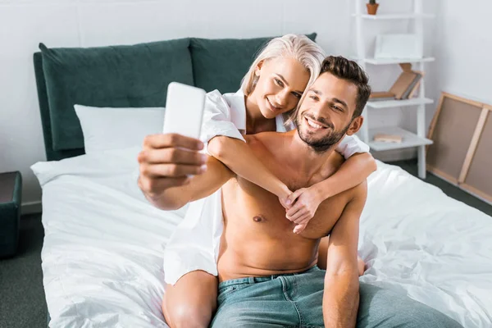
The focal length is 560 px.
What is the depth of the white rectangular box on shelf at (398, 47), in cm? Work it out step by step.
Opposite edges: (375, 46), (422, 46)
True span ≈ 33.4 cm
Span in pixels = 422 − 375 = 47 px
Distance from the camera = focal length × true span / span in pixels = 560 × 33.4 / 47 = 398.0 cm
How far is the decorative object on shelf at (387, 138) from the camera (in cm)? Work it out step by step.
Opposite edges: (373, 137), (402, 139)
True span ≈ 20.8 cm
Span in pixels = √((402 − 373)² + (139 − 137)²) = 29 px
Distance from the camera = focal length × true span / span in pixels = 560 × 20.8 / 29 = 401.7 cm
